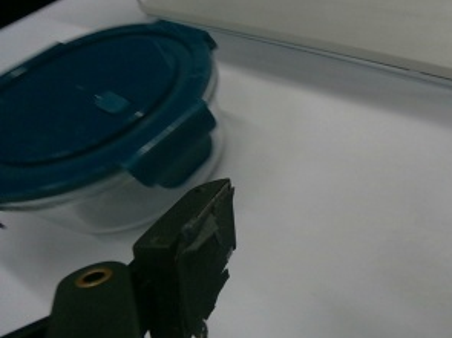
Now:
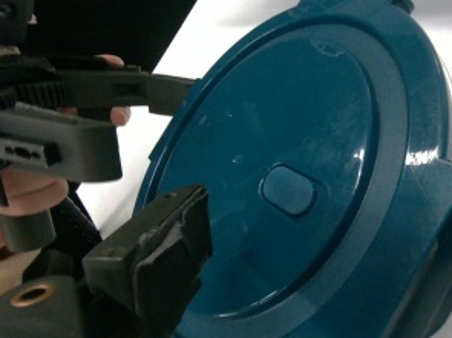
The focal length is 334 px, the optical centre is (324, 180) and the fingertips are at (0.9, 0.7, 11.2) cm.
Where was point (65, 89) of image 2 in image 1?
out of view
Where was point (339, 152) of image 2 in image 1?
[149, 90]
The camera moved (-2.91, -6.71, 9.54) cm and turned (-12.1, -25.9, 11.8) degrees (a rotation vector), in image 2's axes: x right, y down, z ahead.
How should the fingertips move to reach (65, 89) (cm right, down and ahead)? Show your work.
In image 1: out of view, so can't triangulate
Depth by eye ≈ 17.8 cm
Right of the camera ≈ -14.0 cm
Down from the camera ≈ -4.9 cm
Offset = (right, down, depth) - fingertips = (-14.0, -4.9, 17.8) - (0.9, 0.7, 11.2) = (-14.9, -5.6, 6.6) cm
Between the fingers? no
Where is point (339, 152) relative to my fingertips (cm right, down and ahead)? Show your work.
In image 1: (149, 90)
Lens distortion: small
With the camera's turn undone = (149, 90) rotated by (12.1, 25.9, -11.8) degrees = (288, 47)
Disparity in y = 47 - 152 = -105 px
Pixels from centre = 47 - 180 = -133 px
Depth = (focal length × move down - pixels from centre × move ahead) / disparity = (334 × (-6.71) - (-133) × 9.54) / (-105) = (-2241.14 - (-1268.82)) / (-105) = -972.32 / (-105) = 9.3 cm
Right of the camera = (x - centre x) × depth / focal length = (339 - 324) × 9.3 / 334 = 0.4 cm
Down from the camera = (y - centre y) × depth / focal length = (152 - 180) × 9.3 / 334 = -0.8 cm
Offset = (right, down, depth) - fingertips = (0.4, -0.8, 9.3) - (0.9, 0.7, 11.2) = (-0.5, -1.5, -1.9) cm
Between the fingers? no
